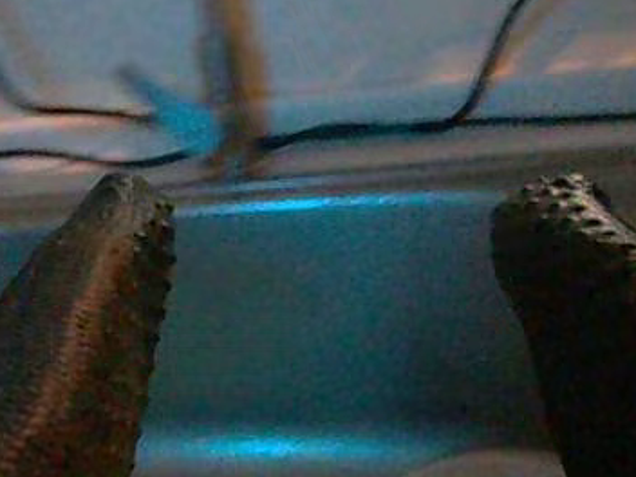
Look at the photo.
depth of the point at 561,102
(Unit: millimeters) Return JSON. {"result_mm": 470}
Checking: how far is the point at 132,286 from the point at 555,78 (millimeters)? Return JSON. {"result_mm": 440}
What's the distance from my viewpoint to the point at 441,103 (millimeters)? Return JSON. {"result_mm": 476}
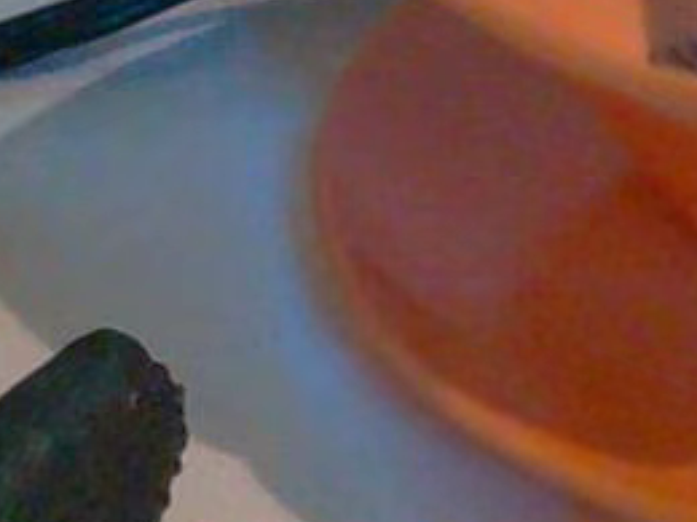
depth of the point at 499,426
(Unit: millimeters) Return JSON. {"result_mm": 143}
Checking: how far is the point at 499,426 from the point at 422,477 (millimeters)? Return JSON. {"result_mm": 16}
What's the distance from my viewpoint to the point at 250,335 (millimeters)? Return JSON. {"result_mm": 180}
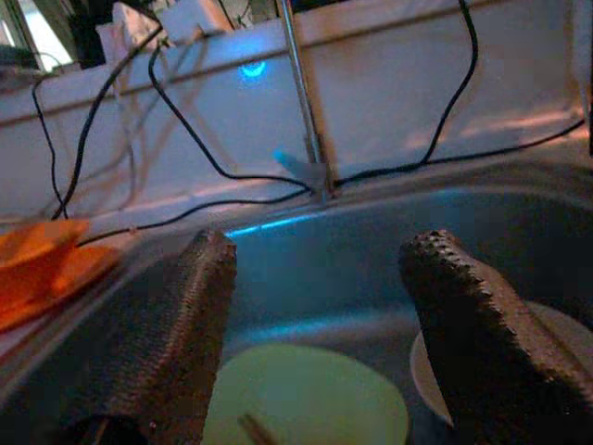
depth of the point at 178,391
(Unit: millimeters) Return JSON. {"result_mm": 61}
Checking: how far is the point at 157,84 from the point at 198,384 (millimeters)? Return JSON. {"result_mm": 439}
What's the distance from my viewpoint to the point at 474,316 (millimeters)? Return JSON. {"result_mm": 70}
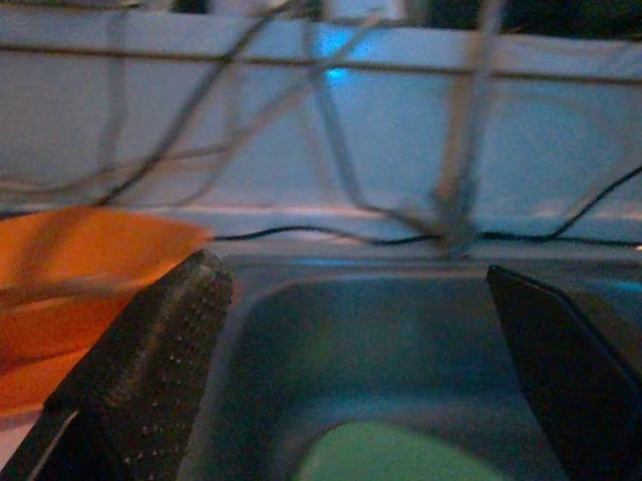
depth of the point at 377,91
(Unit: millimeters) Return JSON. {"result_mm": 430}
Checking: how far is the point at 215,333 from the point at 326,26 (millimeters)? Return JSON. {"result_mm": 379}
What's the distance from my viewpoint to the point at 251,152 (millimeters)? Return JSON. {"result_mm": 448}
